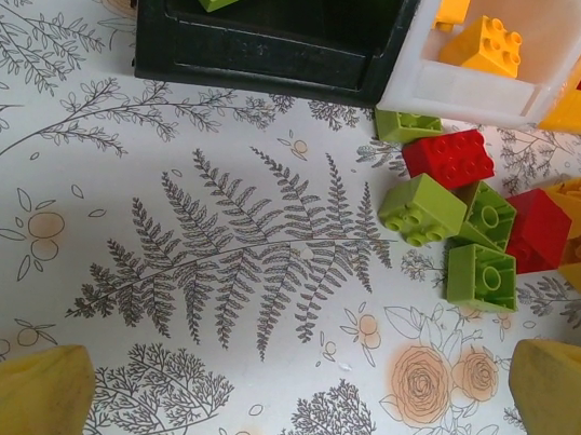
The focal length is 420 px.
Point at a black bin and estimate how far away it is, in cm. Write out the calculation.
Location: (305, 55)
Endpoints: (137, 27), (408, 27)
Apparent size = 408 - 137 = 271 px
Physical size ≈ 12.0 cm
Depth = focal length · physical size / apparent size = 420 · 12.0 / 271 = 18.6 cm
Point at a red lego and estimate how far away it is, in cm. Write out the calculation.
Location: (456, 159)
Endpoints: (442, 135), (455, 188)
Apparent size = √((455 - 442)² + (188 - 135)²) = 55 px
Physical size ≈ 3.2 cm
Depth = focal length · physical size / apparent size = 420 · 3.2 / 55 = 24.4 cm
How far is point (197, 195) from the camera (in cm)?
19.7
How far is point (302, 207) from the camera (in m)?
0.219
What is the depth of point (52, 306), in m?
0.163
